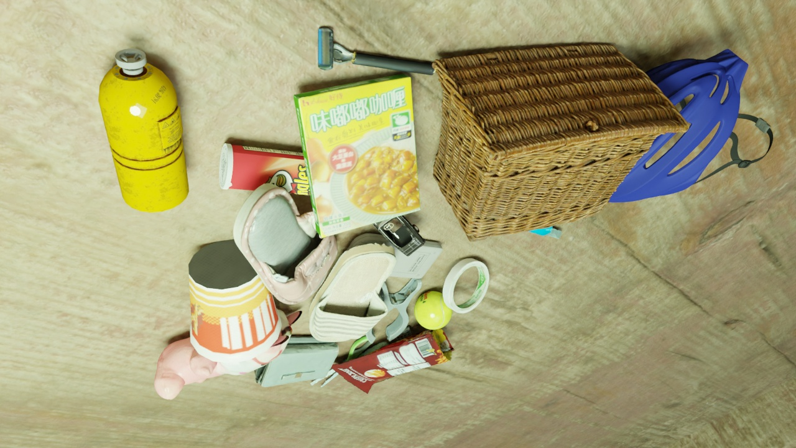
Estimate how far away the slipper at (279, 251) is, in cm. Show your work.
Edges: (244, 201), (321, 284)
True size across the view ≈ 14.2 cm
Apparent size = √((321 − 244)² + (284 − 201)²) = 113 px
Focal length ≈ 570 px
Depth = focal length × true size / apparent size = 570 × 14.2 / 113 = 71.6 cm
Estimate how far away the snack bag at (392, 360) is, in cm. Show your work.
Edges: (345, 379), (449, 341)
True size across the view ≈ 20.5 cm
Apparent size = √((449 − 345)² + (379 − 341)²) = 111 px
Depth = focal length × true size / apparent size = 570 × 20.5 / 111 = 105.3 cm
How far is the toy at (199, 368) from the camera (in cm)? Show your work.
Edges: (155, 376), (290, 329)
True size across the view ≈ 21.6 cm
Apparent size = √((290 − 155)² + (376 − 329)²) = 143 px
Depth = focal length × true size / apparent size = 570 × 21.6 / 143 = 86.1 cm
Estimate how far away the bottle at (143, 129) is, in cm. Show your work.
Edges: (126, 49), (165, 210)
True size across the view ≈ 16.6 cm
Apparent size = √((165 − 126)² + (210 − 49)²) = 166 px
Depth = focal length × true size / apparent size = 570 × 16.6 / 166 = 57.0 cm
